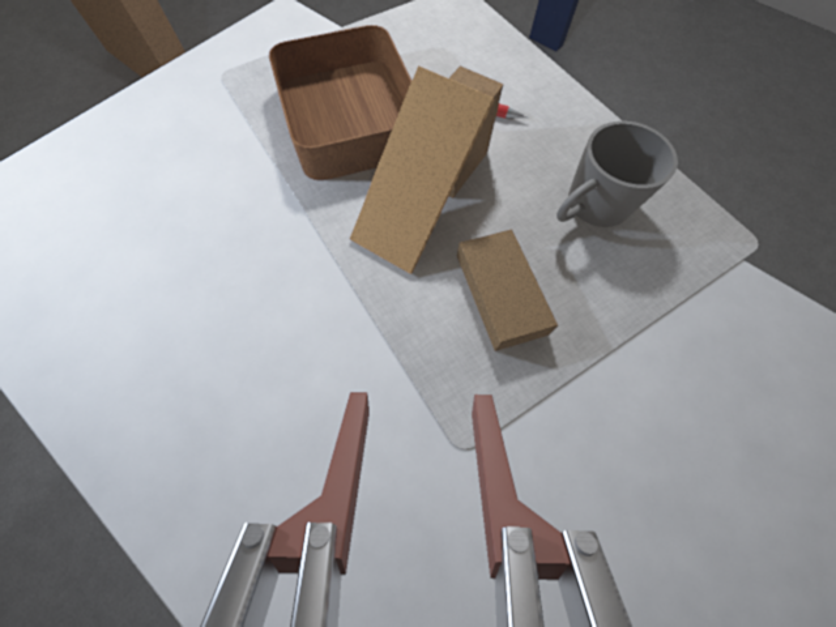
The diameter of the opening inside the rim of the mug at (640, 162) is 8.3 cm.
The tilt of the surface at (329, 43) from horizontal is 90 deg.
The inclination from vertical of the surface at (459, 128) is 51 deg.
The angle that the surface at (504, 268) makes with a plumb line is 90 deg.
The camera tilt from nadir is 23 deg.
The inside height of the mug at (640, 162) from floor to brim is 7.0 cm.
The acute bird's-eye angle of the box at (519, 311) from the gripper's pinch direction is 72 deg.
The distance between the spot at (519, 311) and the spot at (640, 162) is 23.4 cm.
